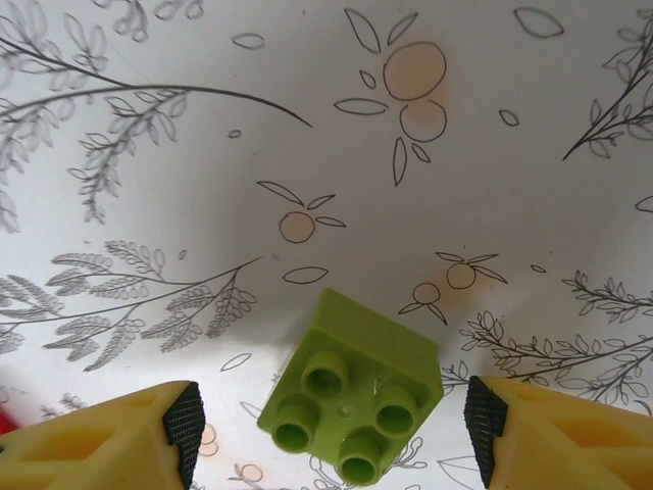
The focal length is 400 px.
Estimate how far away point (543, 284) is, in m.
0.091
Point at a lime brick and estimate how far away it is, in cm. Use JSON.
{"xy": [352, 398], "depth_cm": 8.6}
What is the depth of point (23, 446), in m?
0.063
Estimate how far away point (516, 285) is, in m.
0.092
